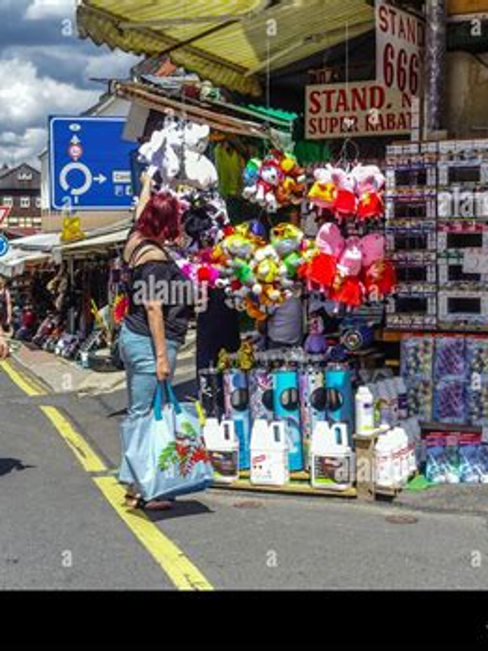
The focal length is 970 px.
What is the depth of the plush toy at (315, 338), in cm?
754.1
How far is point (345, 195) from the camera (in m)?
6.930
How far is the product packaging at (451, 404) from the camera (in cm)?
712.1
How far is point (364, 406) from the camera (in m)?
6.629
